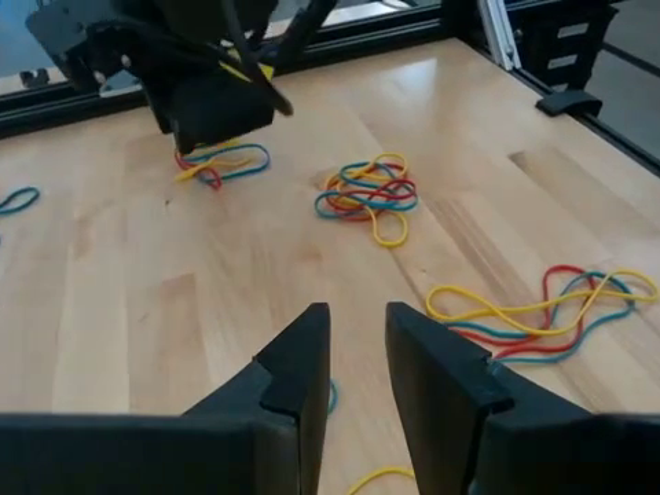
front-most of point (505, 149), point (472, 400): point (472, 400)
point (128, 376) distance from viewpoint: 26.7cm
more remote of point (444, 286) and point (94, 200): point (94, 200)
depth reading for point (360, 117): 45.7cm
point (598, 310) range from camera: 27.7cm
